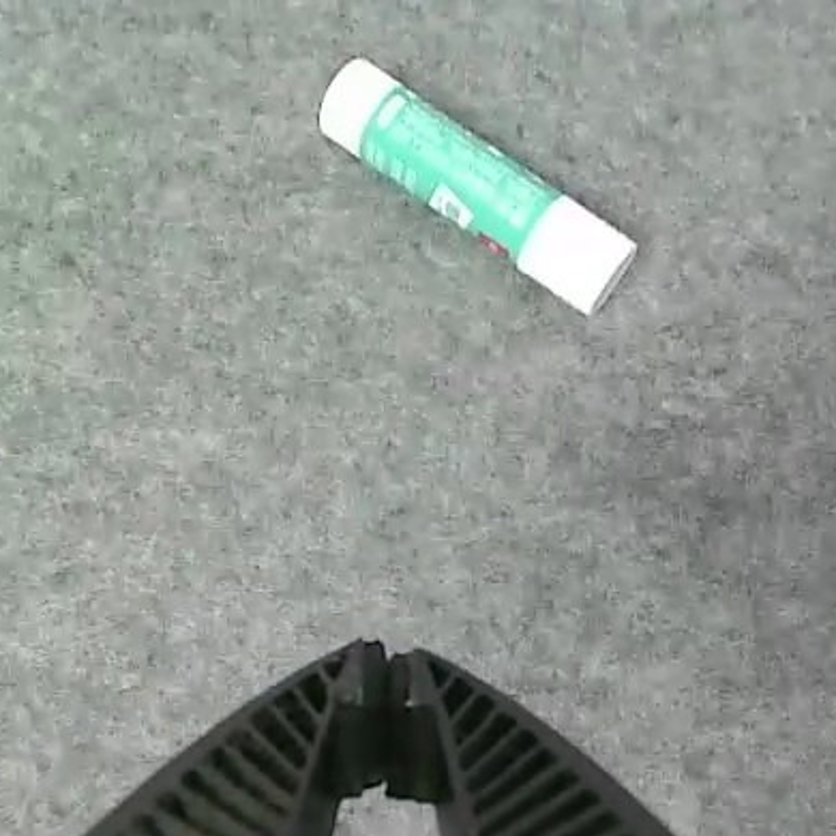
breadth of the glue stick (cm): 1.9
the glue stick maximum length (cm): 8.7
